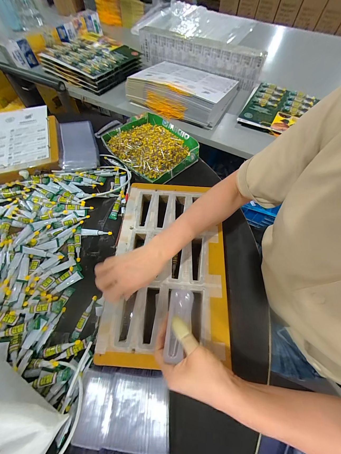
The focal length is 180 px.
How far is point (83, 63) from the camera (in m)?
0.69
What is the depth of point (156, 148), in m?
0.55
